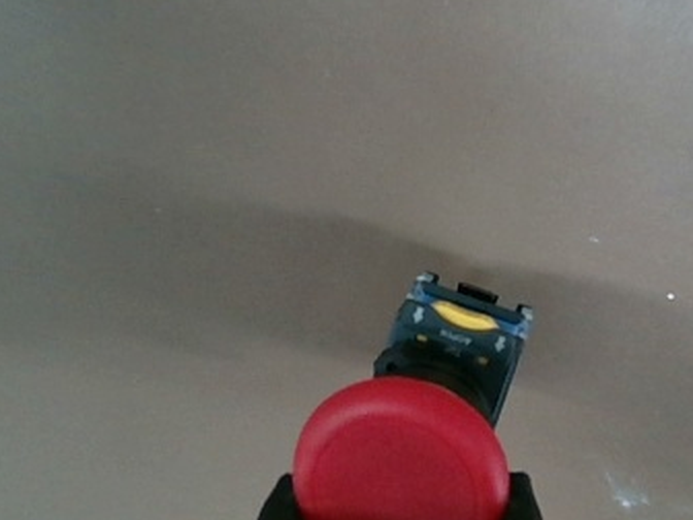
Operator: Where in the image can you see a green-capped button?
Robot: I don't see any green-capped button in this image.
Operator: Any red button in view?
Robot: Yes
